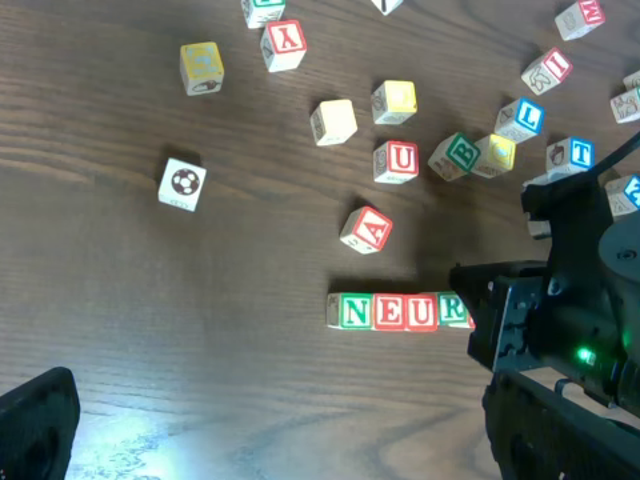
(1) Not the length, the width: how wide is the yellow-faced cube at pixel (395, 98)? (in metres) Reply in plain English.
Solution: I'd estimate 0.040 metres.
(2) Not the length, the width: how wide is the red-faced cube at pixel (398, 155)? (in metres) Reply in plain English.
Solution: I'd estimate 0.038 metres.
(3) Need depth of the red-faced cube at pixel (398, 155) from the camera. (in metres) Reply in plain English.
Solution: Somewhere near 0.389 metres.
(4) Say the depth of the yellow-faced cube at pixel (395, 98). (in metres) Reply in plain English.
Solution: Its depth is about 0.396 metres.
